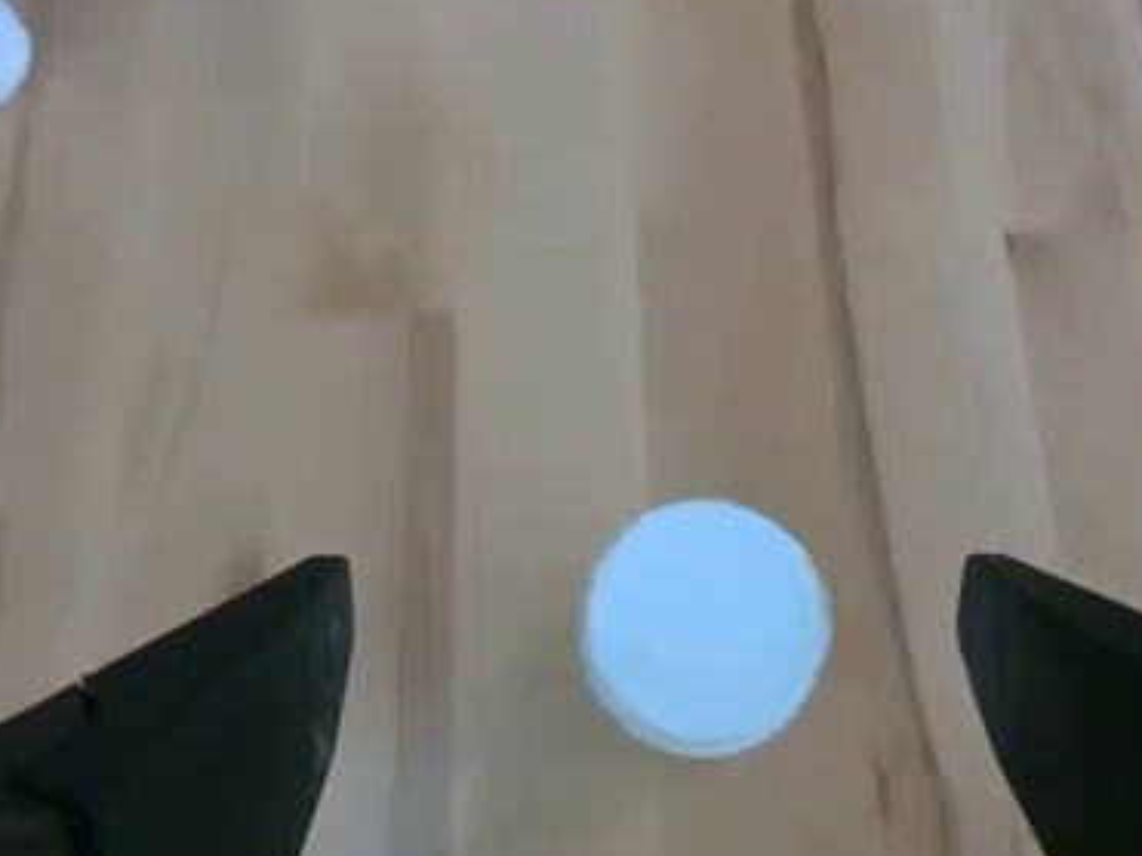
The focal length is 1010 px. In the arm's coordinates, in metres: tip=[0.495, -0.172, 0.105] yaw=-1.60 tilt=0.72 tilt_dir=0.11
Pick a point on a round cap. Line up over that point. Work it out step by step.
Round cap: at (703, 598)
Going straight down, the gripper lands at: (688, 658)
Offset right in the image ≈ 0.003 m
Offset up in the image ≈ 0.008 m
Image right, in the arm's axes = (cos(yaw), sin(yaw)) = (cos(-1.60), sin(-1.60)) = (-0.029, -1.000)
Image up, in the arm's axes = (-sin(yaw), cos(yaw)) = (1.000, -0.029)
Move = offset right × image right + offset up × image up = 0.003 × (-0.029, -1.000) + 0.008 × (1.000, -0.029) = (0.008, -0.003) m
Goal = tip + move = (0.495, -0.172) + (0.008, -0.003) = (0.503, -0.175) m
Distance to move = √(0.008² + (-0.003)²) = 0.009 m
Lined up before moving (within 0.02 m)? 0.009 < 0.02, so yes
